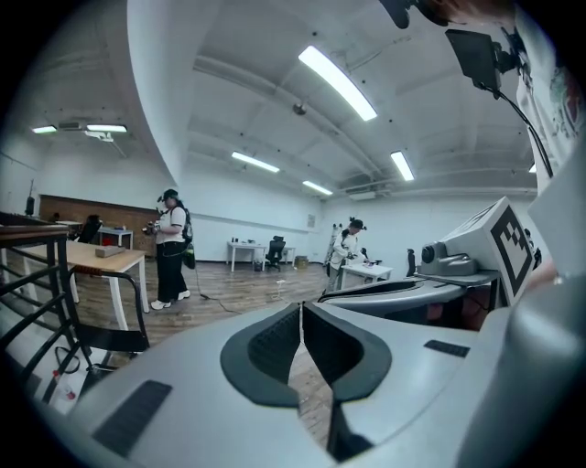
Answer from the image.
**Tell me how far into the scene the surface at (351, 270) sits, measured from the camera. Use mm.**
roughly 2103 mm

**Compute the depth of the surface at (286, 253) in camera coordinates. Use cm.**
roughly 582.5 cm

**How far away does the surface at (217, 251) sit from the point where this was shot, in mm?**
roughly 4247 mm

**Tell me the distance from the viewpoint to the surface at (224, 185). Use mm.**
roughly 4136 mm

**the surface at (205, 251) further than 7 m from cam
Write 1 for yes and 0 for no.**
0

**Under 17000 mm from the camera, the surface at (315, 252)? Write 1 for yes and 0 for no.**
1

